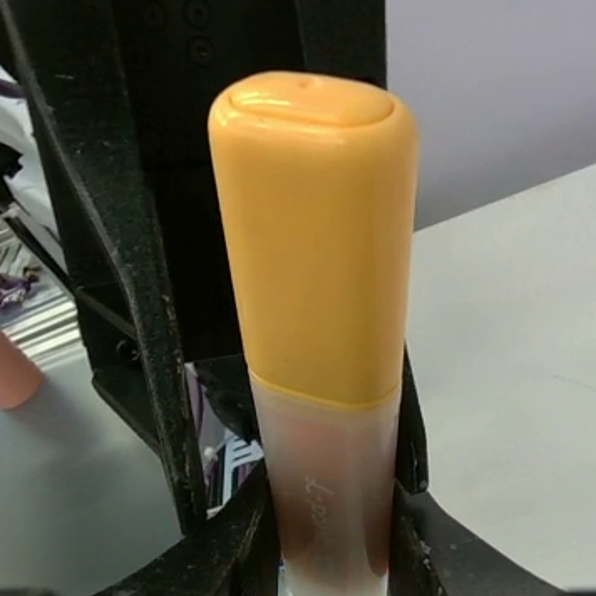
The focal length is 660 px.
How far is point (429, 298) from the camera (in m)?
0.62
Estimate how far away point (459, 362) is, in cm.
54.7
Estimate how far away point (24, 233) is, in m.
0.69
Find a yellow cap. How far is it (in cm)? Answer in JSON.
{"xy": [313, 151], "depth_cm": 6.5}
